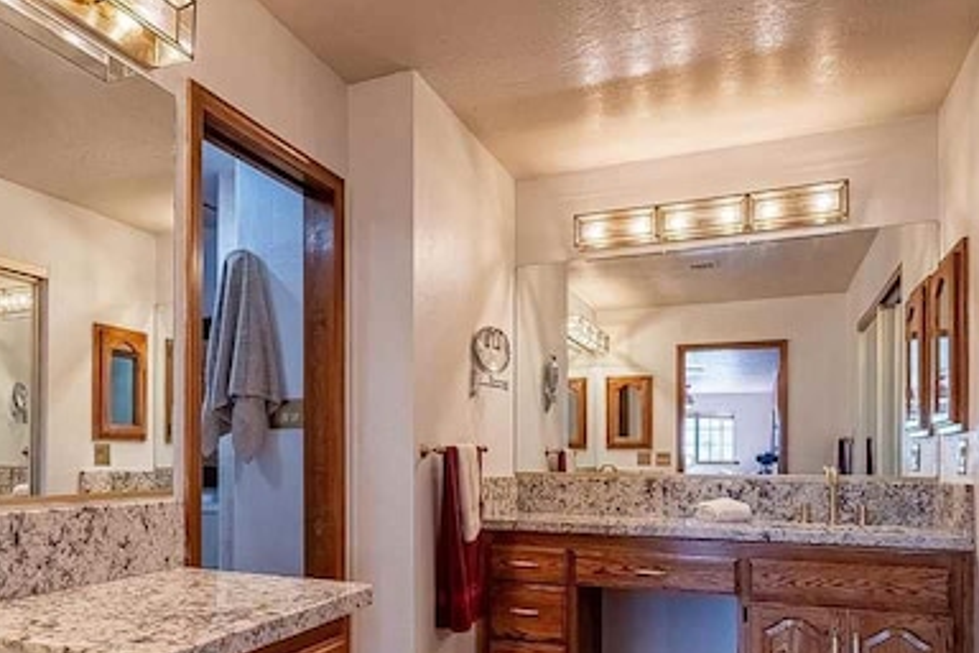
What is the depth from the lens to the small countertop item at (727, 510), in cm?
302.0
